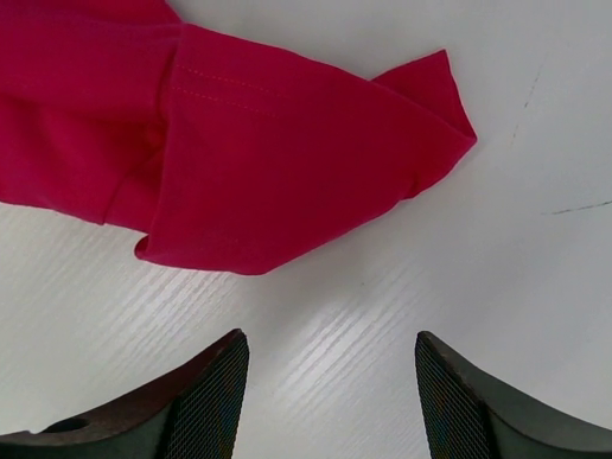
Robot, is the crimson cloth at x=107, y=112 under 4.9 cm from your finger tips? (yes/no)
No.
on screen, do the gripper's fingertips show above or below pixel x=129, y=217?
Below.
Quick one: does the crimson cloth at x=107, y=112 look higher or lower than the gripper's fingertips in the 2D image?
Higher.
